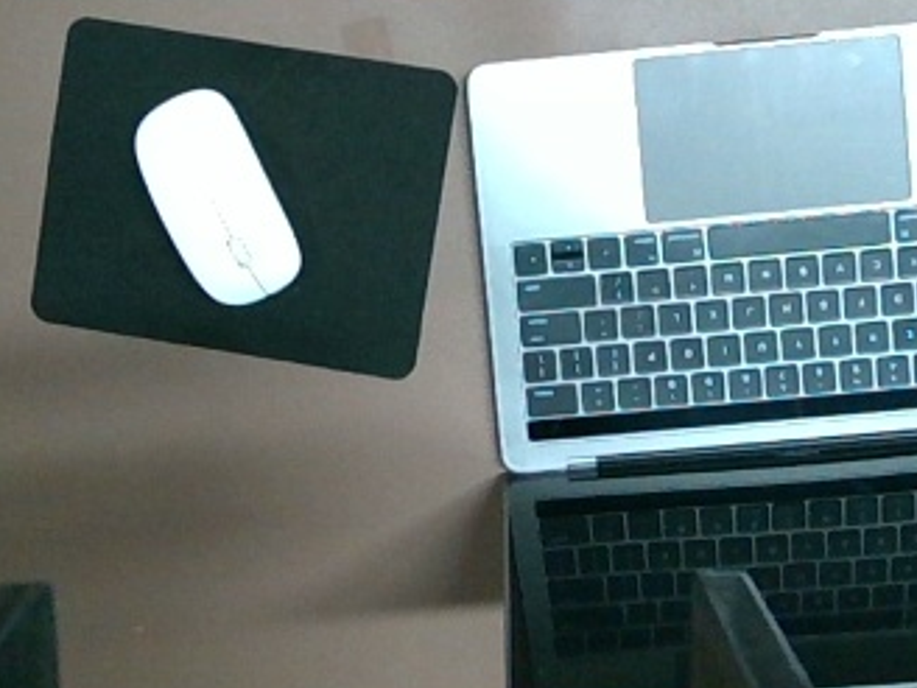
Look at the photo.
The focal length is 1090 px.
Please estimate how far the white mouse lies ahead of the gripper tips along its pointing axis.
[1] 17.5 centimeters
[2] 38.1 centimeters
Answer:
[2] 38.1 centimeters
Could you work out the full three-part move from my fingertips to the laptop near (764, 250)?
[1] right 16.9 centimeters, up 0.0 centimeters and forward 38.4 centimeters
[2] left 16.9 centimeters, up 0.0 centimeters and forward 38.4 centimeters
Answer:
[1] right 16.9 centimeters, up 0.0 centimeters and forward 38.4 centimeters
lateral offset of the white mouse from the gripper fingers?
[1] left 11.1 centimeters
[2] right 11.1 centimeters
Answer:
[1] left 11.1 centimeters
